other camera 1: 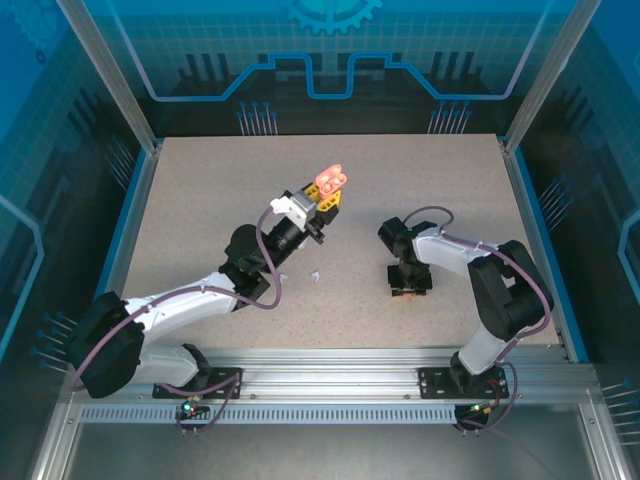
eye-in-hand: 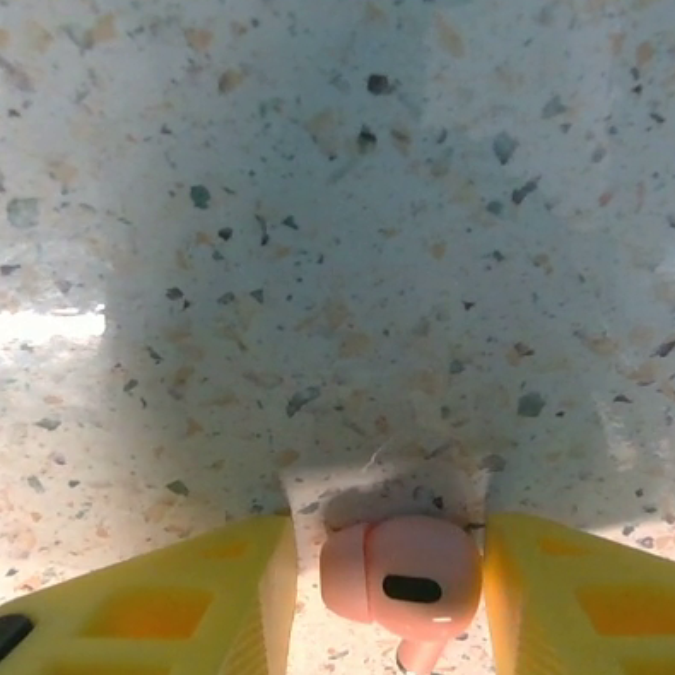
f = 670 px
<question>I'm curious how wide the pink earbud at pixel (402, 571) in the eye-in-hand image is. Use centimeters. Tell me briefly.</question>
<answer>Close to 2.0 centimeters.</answer>
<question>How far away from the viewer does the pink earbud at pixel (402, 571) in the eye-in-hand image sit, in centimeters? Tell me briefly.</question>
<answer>I'd say 8.2 centimeters.</answer>
